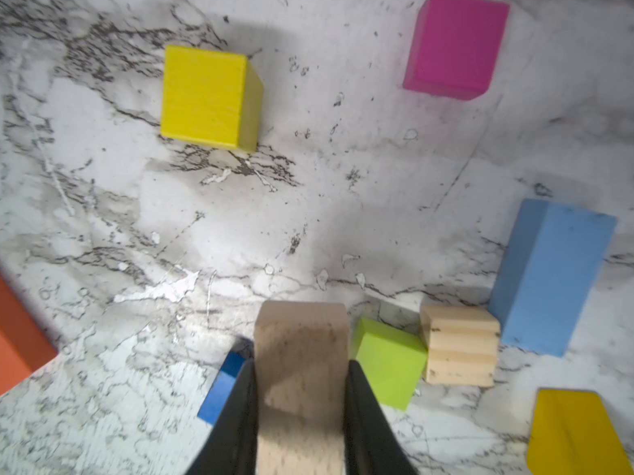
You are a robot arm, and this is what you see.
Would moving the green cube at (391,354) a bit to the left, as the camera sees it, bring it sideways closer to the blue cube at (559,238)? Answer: No.
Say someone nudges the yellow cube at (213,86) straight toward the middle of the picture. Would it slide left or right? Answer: Right.
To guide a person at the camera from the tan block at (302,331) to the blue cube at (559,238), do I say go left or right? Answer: Right.
